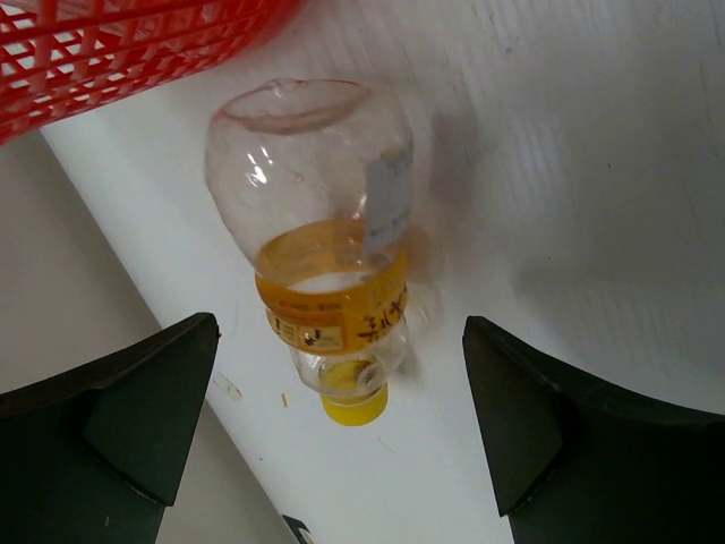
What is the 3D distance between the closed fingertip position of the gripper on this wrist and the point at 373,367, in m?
0.025

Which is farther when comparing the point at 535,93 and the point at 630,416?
the point at 535,93

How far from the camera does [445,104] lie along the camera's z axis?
148 millimetres

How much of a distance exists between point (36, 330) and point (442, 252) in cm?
31.6

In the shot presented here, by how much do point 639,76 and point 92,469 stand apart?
0.513ft

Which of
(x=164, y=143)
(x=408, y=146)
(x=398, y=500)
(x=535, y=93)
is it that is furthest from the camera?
(x=398, y=500)

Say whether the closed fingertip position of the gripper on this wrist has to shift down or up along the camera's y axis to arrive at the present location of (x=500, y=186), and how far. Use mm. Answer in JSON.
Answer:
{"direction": "up", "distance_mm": 47}

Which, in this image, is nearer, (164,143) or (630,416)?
(630,416)

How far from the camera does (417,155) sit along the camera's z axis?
162 mm

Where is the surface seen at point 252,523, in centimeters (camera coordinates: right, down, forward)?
(-9.9, 23.9, 42.8)

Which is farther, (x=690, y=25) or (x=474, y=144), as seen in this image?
(x=474, y=144)

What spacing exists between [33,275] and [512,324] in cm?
34.4

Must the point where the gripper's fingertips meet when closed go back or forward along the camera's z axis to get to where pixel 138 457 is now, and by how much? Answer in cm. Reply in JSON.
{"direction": "back", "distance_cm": 5.0}

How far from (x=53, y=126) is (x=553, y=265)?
0.338m

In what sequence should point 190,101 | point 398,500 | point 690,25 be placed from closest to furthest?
point 690,25, point 190,101, point 398,500

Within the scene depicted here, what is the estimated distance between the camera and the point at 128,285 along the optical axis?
1.212 feet

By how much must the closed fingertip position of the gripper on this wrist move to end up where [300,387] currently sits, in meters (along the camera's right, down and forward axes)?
(-0.029, 0.054, 0.136)

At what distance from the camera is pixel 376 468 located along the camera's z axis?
28.1cm

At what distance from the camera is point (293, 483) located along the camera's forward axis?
1.204 feet

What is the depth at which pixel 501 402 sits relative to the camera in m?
0.111

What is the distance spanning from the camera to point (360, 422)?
19.6 cm

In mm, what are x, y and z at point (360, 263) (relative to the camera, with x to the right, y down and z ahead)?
(2, -4, 140)

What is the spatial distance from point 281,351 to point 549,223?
185mm

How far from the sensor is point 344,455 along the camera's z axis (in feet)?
0.967

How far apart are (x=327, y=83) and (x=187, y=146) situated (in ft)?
0.374

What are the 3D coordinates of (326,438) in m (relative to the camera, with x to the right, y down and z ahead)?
(-0.018, 0.109, 0.298)

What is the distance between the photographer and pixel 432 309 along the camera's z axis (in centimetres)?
19.3
